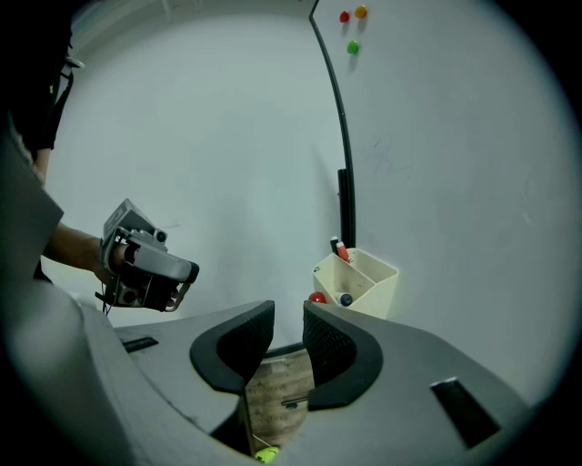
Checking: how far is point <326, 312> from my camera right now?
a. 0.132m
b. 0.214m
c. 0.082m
c.

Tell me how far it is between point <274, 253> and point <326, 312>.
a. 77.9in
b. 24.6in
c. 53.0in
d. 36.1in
b.

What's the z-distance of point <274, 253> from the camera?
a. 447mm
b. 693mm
b.

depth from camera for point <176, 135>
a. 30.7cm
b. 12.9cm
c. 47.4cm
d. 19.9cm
c.

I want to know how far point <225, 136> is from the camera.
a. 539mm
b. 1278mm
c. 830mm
a.

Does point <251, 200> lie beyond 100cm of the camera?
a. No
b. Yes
a.

